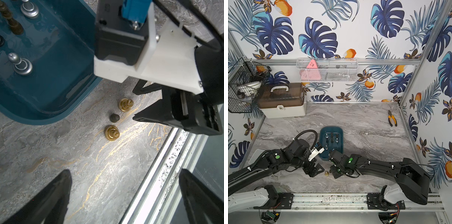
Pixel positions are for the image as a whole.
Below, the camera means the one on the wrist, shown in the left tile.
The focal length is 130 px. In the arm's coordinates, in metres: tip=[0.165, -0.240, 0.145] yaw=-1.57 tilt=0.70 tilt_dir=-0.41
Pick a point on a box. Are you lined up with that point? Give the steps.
Box: pixel (66, 58)
Where the gripper would land if lowered straight down: (102, 149)
Error right in the picture ≈ -0.067 m
Error up in the picture ≈ 0.147 m
Picture right, in the arm's axes = (cos(yaw), sin(yaw)) = (cos(-1.57), sin(-1.57)) = (0.001, -1.000)
Picture up, in the arm's axes = (-sin(yaw), cos(yaw)) = (1.000, 0.001)
Move = error right × picture right + error up × picture up = -0.067 × (0.001, -1.000) + 0.147 × (1.000, 0.001) = (0.147, 0.067) m
New position = tip + move = (0.165, -0.240) + (0.147, 0.067) = (0.312, -0.173) m
Length of the move = √(0.147² + 0.067²) = 0.162 m
Lined up (within 0.02 m)? 0.162 ≥ 0.02, so no
